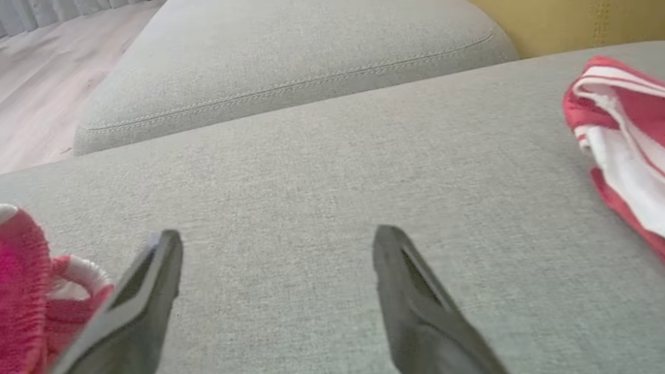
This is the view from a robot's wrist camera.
Is distance camera to the spot at pixel [66, 17] smaller than 200 cm? Answer yes or no. -> No
Distance between the spot at pixel [644, 125] and the spot at pixel [583, 13] please
Reply in plain English. -> I get 37.0 cm.
Which of the spot at pixel [644, 125] or the spot at pixel [40, 14] is the shorter distance from the camera? Reply in plain English. -> The spot at pixel [644, 125], I think.
